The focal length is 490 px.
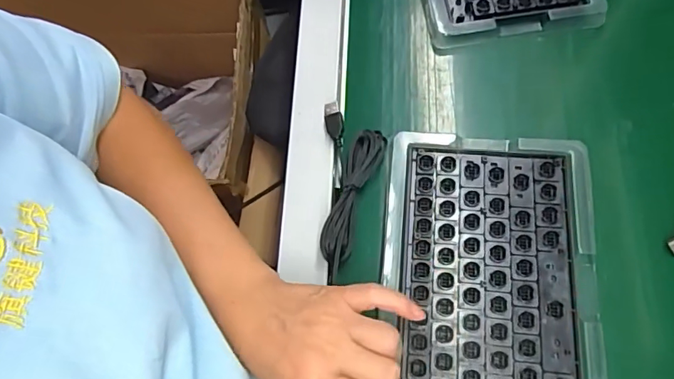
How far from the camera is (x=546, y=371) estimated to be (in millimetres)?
334

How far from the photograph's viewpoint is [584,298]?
351mm

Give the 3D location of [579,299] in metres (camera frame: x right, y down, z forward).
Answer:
(0.175, 0.079, 0.350)

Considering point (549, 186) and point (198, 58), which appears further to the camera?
point (198, 58)

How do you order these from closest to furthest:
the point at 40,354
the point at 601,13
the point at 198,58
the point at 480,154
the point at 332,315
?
the point at 40,354, the point at 332,315, the point at 480,154, the point at 601,13, the point at 198,58

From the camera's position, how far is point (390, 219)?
0.38 metres

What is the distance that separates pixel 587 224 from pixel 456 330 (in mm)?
131

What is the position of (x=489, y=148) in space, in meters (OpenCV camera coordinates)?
(0.126, -0.034, 0.402)

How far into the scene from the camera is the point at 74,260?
235 millimetres

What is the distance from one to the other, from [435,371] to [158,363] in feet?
0.62

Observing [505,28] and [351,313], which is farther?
[505,28]

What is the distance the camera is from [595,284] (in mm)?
356

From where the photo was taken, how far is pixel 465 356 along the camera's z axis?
34.3cm

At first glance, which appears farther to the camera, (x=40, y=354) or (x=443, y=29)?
(x=443, y=29)

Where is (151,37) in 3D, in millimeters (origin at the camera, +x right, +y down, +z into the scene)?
(-396, -325, 1037)

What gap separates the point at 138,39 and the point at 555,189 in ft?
3.10

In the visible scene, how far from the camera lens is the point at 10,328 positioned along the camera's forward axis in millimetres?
204

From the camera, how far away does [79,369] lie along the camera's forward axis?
0.22 m

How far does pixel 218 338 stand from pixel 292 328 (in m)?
0.05

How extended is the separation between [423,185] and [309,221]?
10.6cm

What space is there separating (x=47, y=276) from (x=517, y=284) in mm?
299

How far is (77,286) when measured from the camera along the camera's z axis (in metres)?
0.23

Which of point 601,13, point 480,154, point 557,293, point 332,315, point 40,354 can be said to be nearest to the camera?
point 40,354
